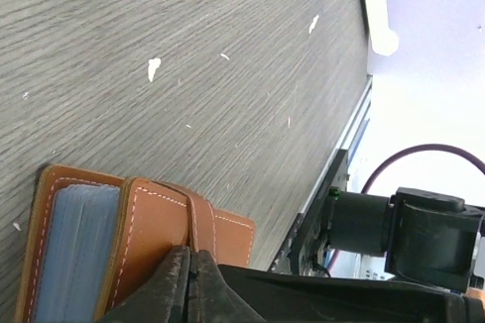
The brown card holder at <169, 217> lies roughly 19 millimetres from the fingertips.
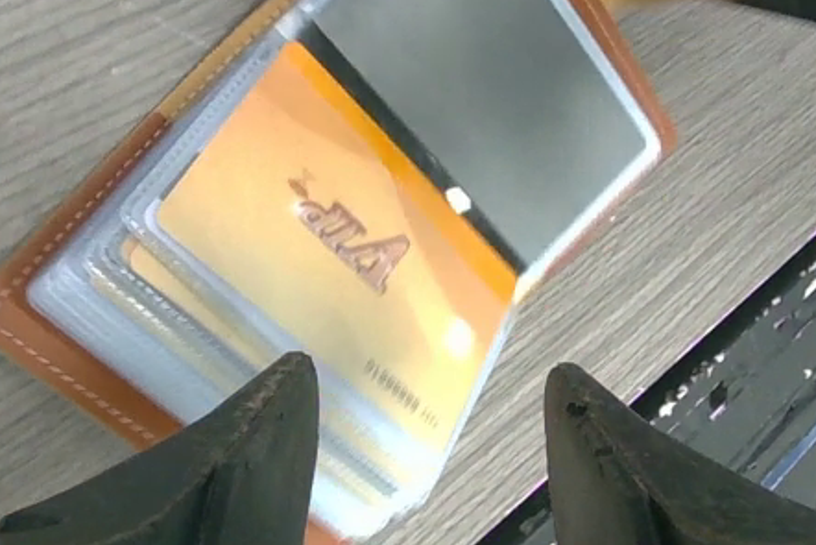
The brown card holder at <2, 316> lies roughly 84 millimetres from the fingertips.
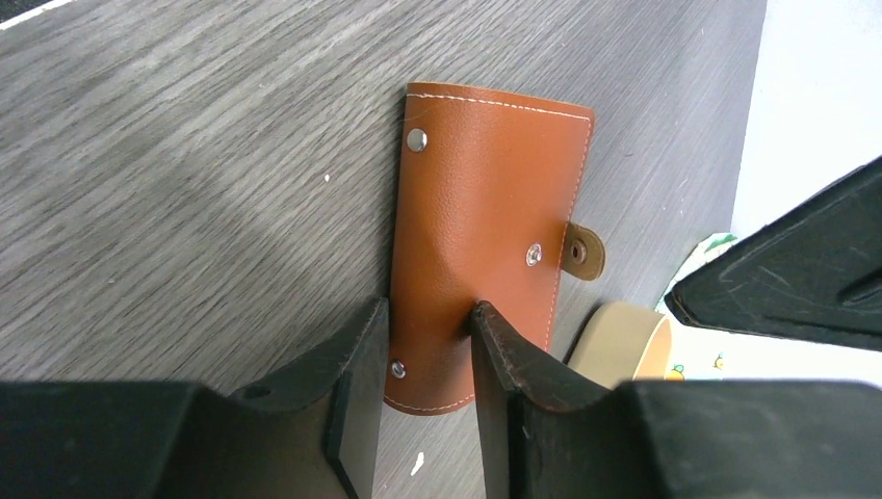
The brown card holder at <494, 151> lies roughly 56 millimetres from the fingertips.
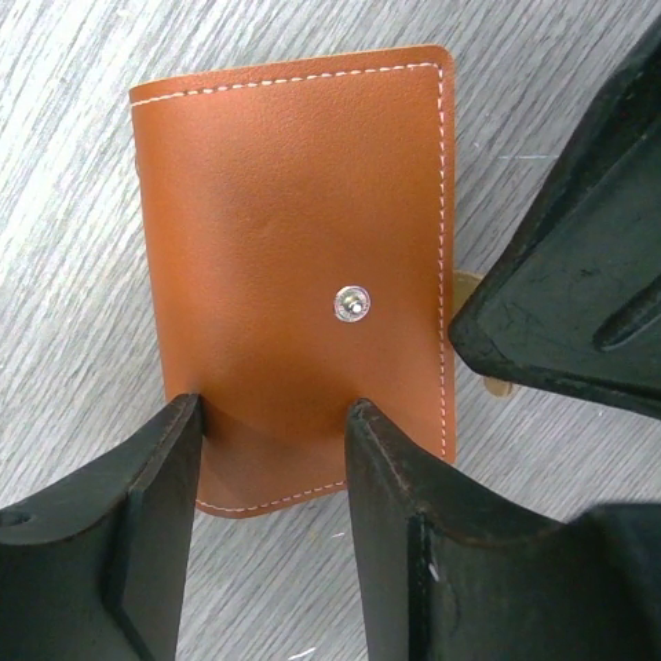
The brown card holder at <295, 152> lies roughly 62 millimetres from the fingertips.
